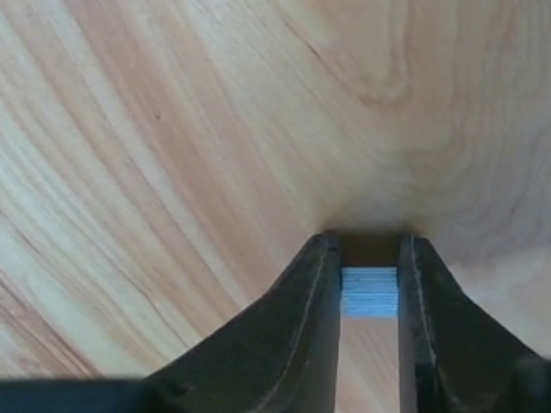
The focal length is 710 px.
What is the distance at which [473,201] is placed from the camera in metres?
0.14

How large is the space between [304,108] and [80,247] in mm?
63

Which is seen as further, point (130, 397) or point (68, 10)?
point (68, 10)

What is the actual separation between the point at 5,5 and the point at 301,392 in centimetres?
8.2

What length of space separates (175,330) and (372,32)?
94 mm

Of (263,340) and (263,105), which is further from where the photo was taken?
(263,105)

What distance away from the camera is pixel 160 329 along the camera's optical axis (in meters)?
0.18

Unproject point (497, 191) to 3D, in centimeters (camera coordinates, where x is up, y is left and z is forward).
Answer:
(0.3, -4.3, 13.5)

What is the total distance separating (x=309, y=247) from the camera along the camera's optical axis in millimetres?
134

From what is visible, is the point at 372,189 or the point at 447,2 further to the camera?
the point at 372,189

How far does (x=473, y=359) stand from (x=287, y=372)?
21 millimetres

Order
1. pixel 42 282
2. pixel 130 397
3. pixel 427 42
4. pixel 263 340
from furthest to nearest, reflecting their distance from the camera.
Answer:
pixel 42 282 → pixel 427 42 → pixel 263 340 → pixel 130 397

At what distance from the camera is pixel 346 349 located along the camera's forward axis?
175 mm

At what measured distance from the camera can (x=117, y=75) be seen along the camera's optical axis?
127mm

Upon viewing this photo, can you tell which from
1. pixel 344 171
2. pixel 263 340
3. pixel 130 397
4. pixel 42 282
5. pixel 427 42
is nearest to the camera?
pixel 130 397

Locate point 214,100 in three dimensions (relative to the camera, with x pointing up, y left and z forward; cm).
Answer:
(1.9, 1.0, 12.8)

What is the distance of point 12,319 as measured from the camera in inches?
7.13

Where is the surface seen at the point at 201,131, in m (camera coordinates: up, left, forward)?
(0.014, 0.013, 0.134)

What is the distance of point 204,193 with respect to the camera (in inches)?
5.68

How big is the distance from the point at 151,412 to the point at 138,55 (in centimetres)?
9.3

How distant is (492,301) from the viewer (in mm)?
156

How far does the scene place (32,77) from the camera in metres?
0.13

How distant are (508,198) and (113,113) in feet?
0.25
